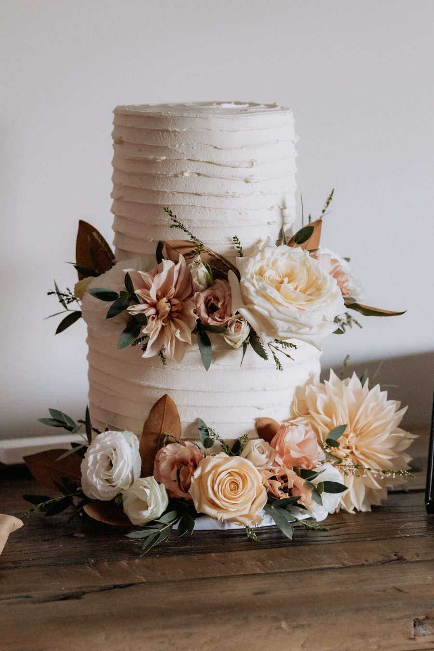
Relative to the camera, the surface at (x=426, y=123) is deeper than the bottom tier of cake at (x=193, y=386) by 11 inches.
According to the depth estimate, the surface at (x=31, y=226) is 43 inches from the camera.
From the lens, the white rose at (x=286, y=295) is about 33 inches away.
